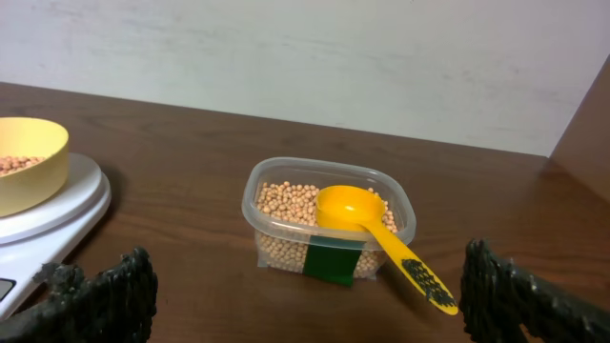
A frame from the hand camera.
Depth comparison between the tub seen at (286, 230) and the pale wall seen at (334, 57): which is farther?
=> The pale wall is deeper.
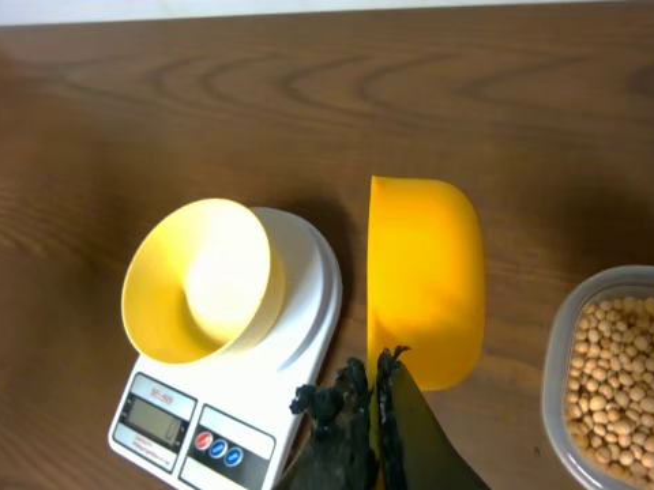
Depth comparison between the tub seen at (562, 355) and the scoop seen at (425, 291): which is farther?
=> The tub is deeper.
